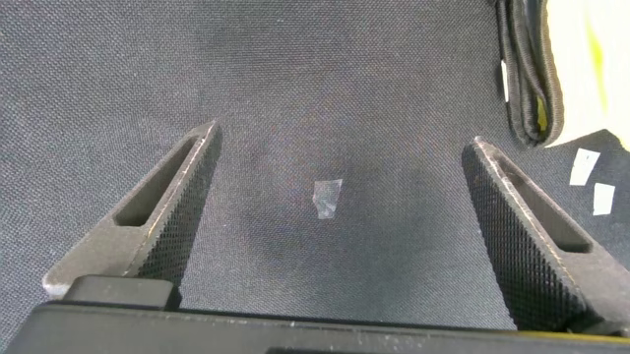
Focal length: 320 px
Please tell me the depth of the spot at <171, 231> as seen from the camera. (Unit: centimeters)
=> 8.5
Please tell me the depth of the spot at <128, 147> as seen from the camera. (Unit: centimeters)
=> 17.7
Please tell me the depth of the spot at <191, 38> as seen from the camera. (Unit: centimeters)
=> 17.5
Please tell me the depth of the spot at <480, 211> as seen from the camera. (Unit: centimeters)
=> 11.0
